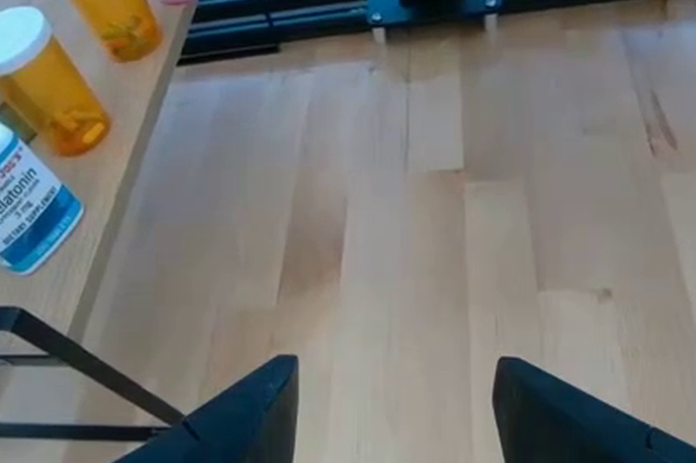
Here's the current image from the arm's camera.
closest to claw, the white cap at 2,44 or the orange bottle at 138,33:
The white cap.
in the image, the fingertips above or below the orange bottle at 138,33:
Below.
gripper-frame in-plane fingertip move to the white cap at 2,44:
7.0 inches left, 3.0 inches up.
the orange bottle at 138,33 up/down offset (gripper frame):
3.5 inches up.
